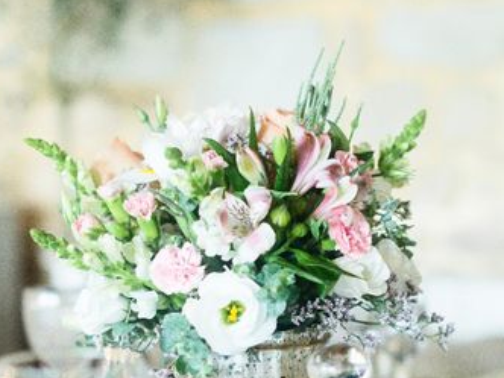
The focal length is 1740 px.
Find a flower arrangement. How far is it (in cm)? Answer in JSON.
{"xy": [240, 231], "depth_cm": 138.8}
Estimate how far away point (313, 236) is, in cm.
141.3
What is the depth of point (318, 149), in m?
1.409
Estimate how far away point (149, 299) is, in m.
1.427
